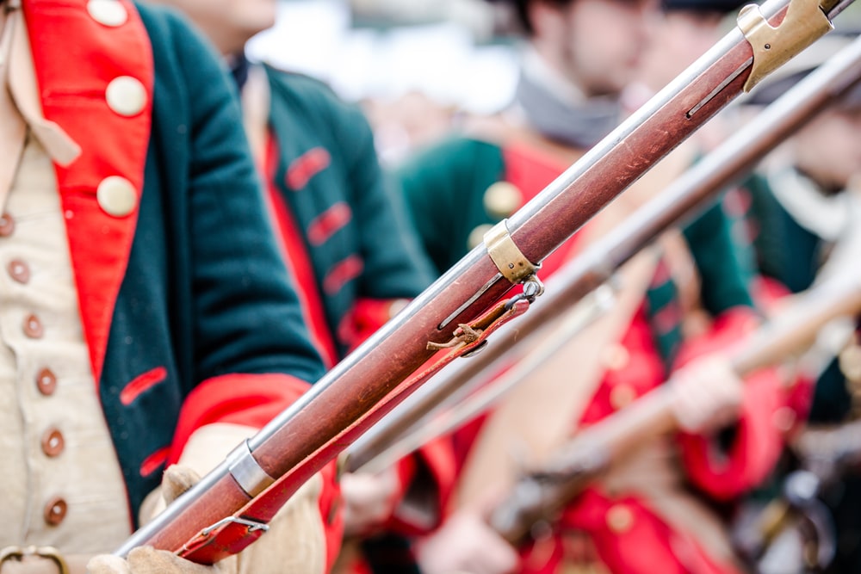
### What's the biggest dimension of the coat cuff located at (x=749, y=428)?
0.21m

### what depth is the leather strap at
0.93m

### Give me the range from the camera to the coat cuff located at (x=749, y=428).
1.56m

